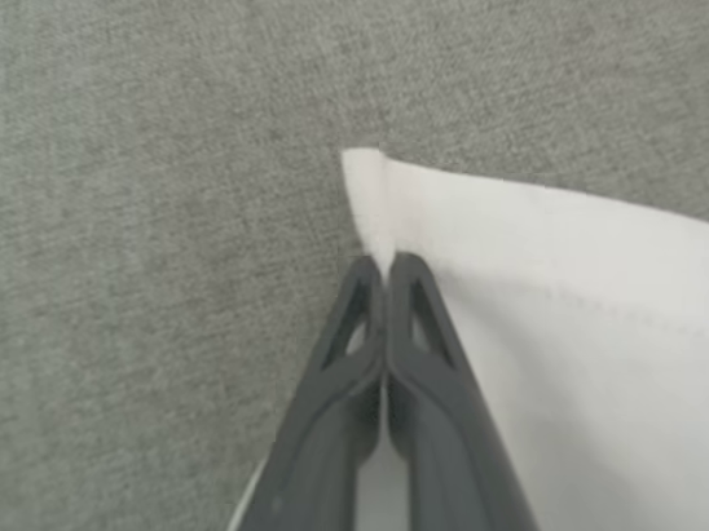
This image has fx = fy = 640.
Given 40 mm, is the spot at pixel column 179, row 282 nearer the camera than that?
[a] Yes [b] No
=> [b]
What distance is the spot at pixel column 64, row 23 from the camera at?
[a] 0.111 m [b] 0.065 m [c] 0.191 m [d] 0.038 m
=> [a]
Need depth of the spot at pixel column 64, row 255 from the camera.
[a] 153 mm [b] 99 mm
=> [b]
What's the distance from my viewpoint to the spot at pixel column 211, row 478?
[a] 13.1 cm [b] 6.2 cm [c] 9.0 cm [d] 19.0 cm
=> [c]
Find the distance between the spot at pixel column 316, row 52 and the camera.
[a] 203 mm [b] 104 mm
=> [b]
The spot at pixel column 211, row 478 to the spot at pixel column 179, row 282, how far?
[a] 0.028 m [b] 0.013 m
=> [a]
